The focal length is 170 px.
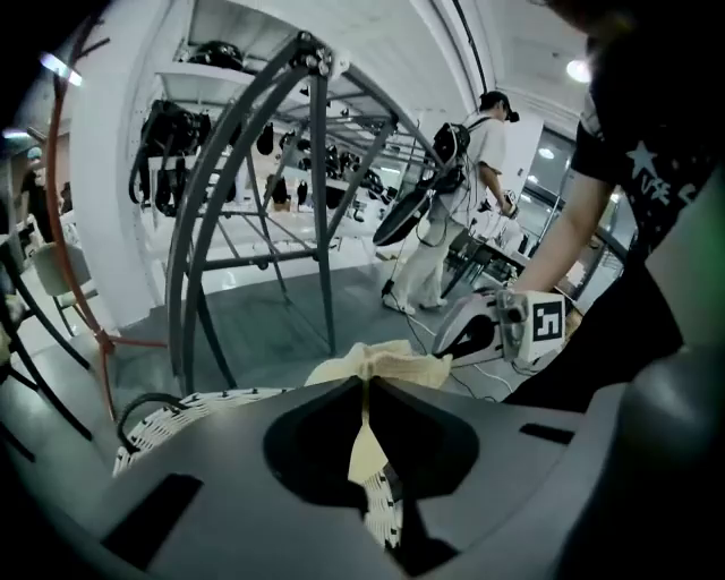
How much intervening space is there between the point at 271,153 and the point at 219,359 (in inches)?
62.52

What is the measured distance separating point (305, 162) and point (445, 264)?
3052 millimetres

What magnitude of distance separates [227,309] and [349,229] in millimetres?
1257

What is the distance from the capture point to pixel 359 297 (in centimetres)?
133.8

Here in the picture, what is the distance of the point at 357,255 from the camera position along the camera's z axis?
2.43 meters

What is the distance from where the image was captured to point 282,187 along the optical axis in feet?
4.39

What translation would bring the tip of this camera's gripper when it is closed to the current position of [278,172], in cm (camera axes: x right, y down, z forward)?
(-32.4, -50.0, 41.6)

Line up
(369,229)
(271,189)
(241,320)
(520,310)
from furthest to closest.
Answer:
(369,229), (241,320), (271,189), (520,310)

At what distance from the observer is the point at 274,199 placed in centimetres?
137.0

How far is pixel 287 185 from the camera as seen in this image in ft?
4.48

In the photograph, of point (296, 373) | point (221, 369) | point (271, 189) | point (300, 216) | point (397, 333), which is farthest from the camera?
point (300, 216)

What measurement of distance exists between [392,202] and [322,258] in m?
1.51

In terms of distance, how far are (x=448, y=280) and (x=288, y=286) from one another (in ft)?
7.57

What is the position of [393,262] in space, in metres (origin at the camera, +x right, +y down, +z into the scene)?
(0.434, -0.414, 2.343)

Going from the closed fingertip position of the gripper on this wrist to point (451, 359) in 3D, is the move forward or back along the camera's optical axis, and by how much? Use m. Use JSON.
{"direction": "forward", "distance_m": 0.086}

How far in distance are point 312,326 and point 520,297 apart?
920 mm

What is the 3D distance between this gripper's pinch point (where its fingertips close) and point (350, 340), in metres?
0.86

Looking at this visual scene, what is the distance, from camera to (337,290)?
1314 millimetres

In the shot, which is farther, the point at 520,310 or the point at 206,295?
the point at 206,295

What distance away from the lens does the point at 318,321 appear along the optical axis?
3.223 ft

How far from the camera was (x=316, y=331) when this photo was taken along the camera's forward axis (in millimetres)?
912

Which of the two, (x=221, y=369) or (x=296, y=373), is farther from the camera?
(x=296, y=373)

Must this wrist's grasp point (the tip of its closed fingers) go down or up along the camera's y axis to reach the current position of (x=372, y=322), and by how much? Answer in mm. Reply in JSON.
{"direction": "down", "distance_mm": 152}

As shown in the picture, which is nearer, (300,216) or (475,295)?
(475,295)

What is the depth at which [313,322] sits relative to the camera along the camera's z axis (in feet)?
3.15

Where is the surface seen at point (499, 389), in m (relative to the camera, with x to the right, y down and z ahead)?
(0.971, 0.695, 0.928)

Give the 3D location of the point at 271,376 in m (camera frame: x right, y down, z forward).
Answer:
(-0.381, 0.355, 0.622)
